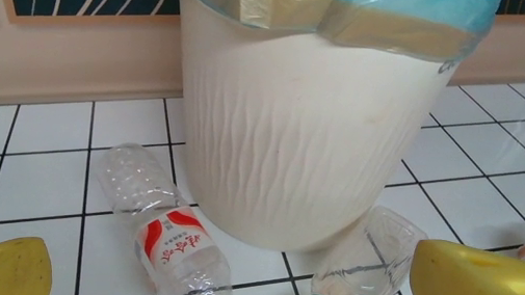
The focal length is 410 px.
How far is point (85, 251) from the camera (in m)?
0.40
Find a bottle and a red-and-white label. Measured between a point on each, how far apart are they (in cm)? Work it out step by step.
Bottle: at (188, 270), depth ≈ 33.2 cm
Red-and-white label: at (175, 236), depth ≈ 34.9 cm
Difference in the image plane ≈ 2.6 cm
Depth difference = 34.9 - 33.2 = 1.7 cm
Distance = √(difference in the image plane² + depth difference²) = √(2.6² + 1.7²) = 3.1 cm
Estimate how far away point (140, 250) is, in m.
0.35
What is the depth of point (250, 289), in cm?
38.3
